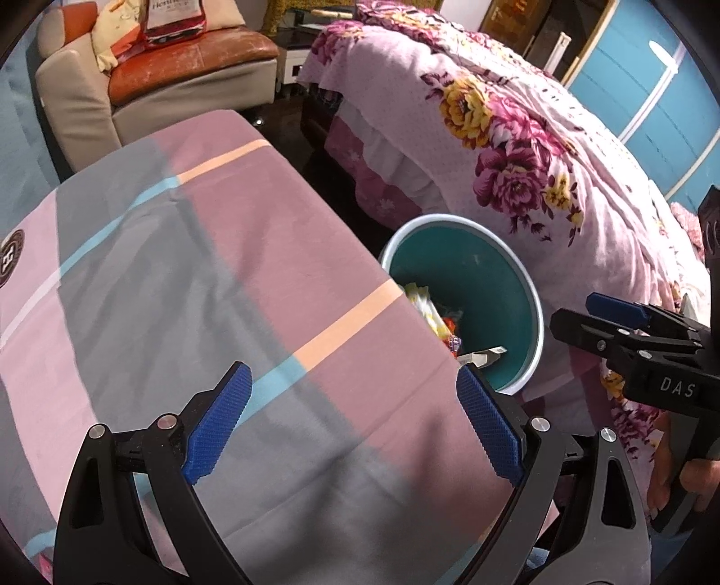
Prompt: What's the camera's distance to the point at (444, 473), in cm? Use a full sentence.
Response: From the viewpoint of this photo, the point at (444, 473) is 15.7 centimeters away.

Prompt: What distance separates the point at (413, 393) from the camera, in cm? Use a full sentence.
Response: Seen from the camera, the point at (413, 393) lies at a depth of 18.0 centimeters.

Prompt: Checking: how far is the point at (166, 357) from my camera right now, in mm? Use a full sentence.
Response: The camera sees the point at (166, 357) at a depth of 152 millimeters.

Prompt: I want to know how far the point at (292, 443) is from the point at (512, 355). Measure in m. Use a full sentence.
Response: The Euclidean distance from the point at (292, 443) to the point at (512, 355) measures 0.307 meters.

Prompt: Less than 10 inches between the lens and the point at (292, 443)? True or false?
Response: True

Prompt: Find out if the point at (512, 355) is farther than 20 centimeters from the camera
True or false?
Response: True

